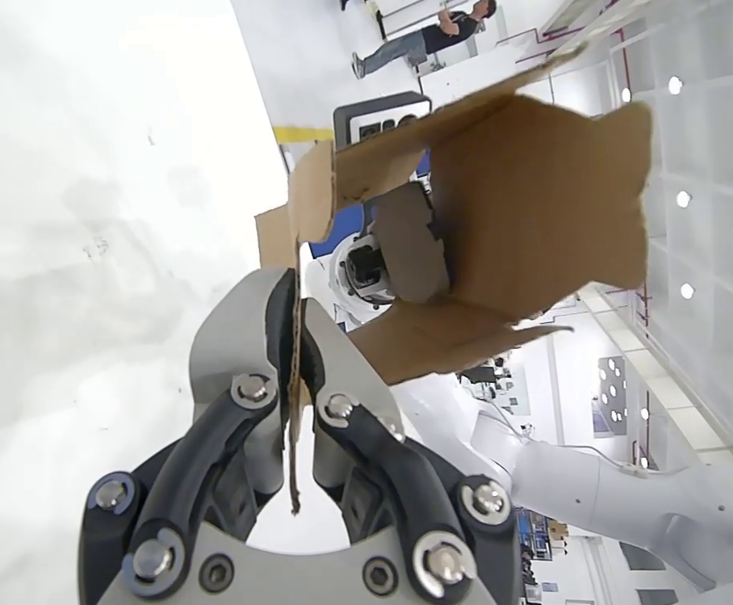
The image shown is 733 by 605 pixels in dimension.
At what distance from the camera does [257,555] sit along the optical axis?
0.060 m

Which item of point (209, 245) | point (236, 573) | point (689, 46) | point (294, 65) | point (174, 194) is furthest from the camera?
point (689, 46)

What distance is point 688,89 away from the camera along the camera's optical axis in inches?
207.55

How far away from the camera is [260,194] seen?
527 millimetres

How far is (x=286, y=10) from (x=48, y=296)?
3408mm

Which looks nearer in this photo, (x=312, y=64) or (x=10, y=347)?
(x=10, y=347)

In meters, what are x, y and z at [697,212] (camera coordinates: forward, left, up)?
(5.696, -4.397, 1.196)

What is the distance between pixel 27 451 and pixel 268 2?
10.319ft

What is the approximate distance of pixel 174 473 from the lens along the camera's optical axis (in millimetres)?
66

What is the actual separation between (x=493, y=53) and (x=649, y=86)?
2.296m

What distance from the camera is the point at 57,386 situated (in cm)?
21.7

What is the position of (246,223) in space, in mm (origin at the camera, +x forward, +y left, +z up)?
(480, 153, 102)

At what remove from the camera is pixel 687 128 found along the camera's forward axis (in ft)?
17.970

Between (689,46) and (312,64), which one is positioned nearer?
(312,64)

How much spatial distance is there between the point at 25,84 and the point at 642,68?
7790mm

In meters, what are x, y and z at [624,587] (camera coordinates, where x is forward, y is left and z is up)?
(4.884, -3.113, -3.420)

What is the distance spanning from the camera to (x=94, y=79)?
28.2cm

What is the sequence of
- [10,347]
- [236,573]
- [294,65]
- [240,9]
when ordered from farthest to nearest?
1. [294,65]
2. [240,9]
3. [10,347]
4. [236,573]

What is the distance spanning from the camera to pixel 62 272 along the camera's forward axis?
232 mm

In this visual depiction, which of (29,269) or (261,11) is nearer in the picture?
(29,269)

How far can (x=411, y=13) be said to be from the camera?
18.340 feet

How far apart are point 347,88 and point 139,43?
4.182m

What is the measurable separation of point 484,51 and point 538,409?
19.399 ft
